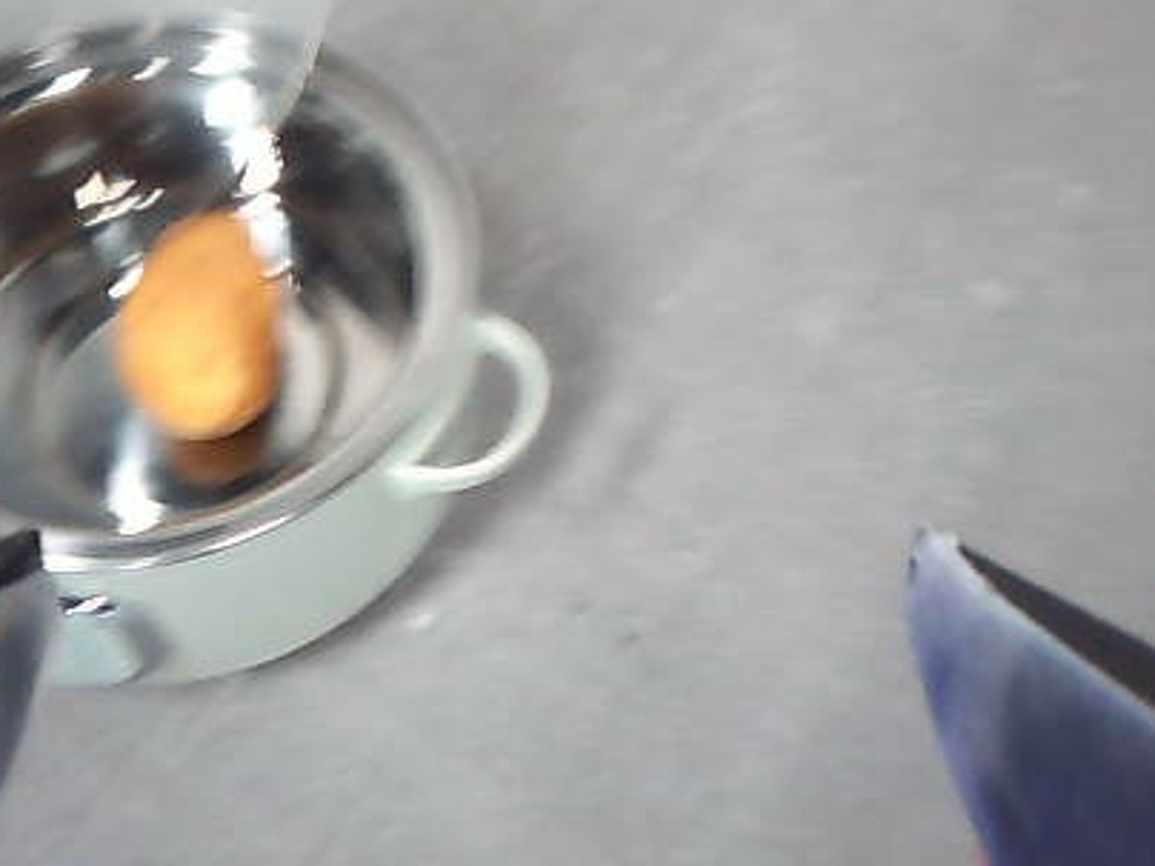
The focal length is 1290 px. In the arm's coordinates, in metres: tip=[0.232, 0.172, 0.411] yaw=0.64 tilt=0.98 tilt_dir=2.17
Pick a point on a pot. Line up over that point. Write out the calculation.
Pot: at (267, 590)
Where the gripper would land: below the picture
Gap right in the picture ≈ -0.054 m
Gap up in the picture ≈ 0.123 m
Picture right, in the arm's axes = (cos(yaw), sin(yaw)) = (cos(0.64), sin(0.64)) = (0.802, 0.597)
Picture up, in the arm's axes = (-sin(yaw), cos(yaw)) = (-0.597, 0.802)
Move = gap right * picture right + gap up * picture up = -0.054 * (0.802, 0.597) + 0.123 * (-0.597, 0.802) = (-0.117, 0.066) m
New position = tip + move = (0.232, 0.172) + (-0.117, 0.066) = (0.115, 0.238) m
Length of the move = sqrt((-0.117)^2 + 0.066^2) = 0.134 m
Already lined up (within 0.02 m)? 0.134 >= 0.02, so no
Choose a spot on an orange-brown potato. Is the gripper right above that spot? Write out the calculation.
Orange-brown potato: at (201, 327)
Where the gripper would land: below the picture
Gap right in the picture ≈ -0.087 m
Gap up in the picture ≈ 0.218 m
Picture right, in the arm's axes = (cos(yaw), sin(yaw)) = (cos(0.64), sin(0.64)) = (0.802, 0.597)
Picture up, in the arm's axes = (-sin(yaw), cos(yaw)) = (-0.597, 0.802)
Move = gap right * picture right + gap up * picture up = -0.087 * (0.802, 0.597) + 0.218 * (-0.597, 0.802) = (-0.200, 0.123) m
New position = tip + move = (0.232, 0.172) + (-0.200, 0.123) = (0.032, 0.295) m
Length of the move = sqrt((-0.200)^2 + 0.123^2) = 0.235 m
Lined up (within 0.02 m)? 0.235 >= 0.02, so no
